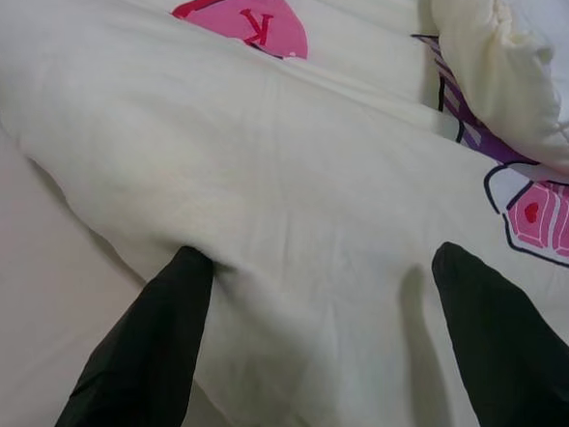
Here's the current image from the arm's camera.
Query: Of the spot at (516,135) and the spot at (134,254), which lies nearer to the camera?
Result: The spot at (134,254)
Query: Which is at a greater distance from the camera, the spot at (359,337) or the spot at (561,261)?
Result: The spot at (561,261)
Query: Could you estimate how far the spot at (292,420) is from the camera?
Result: 106 mm
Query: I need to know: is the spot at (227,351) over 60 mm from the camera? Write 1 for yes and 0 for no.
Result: 1
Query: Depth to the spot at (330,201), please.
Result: 125 mm
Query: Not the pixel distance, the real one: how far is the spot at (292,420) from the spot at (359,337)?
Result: 29 mm
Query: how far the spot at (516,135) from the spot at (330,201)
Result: 111 mm
